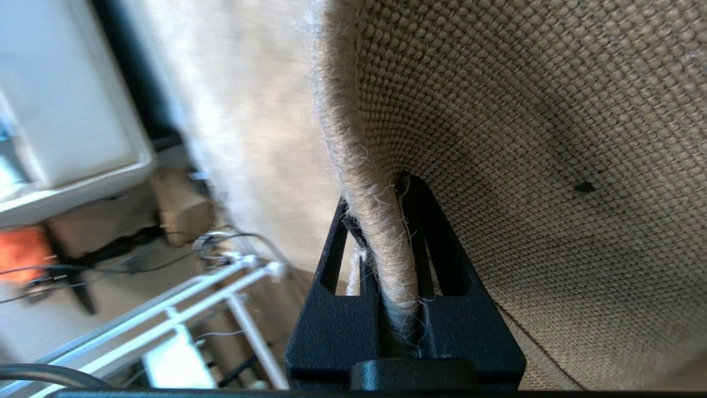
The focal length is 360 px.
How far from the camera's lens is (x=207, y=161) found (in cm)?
123.2

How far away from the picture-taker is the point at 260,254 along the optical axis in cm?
118.2

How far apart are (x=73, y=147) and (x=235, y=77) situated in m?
0.742

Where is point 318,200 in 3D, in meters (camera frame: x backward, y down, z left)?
(-0.689, -0.010, 0.068)

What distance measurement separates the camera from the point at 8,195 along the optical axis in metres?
1.147

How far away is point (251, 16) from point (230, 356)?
2.098m

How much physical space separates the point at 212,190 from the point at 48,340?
1.401 metres

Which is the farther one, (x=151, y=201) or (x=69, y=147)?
(x=151, y=201)

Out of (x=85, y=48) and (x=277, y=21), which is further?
(x=85, y=48)

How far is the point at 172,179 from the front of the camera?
4.654 ft

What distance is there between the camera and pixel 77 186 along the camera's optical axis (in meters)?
1.148

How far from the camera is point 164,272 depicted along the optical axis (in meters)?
2.145

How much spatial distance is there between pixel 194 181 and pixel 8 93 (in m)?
0.577

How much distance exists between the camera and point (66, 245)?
1809 millimetres

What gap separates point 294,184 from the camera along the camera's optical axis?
746 millimetres

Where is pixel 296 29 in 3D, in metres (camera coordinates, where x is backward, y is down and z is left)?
(-0.520, -0.256, 0.084)

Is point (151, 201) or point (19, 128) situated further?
point (151, 201)

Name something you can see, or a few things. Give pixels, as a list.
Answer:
- metal rack (165, 309)
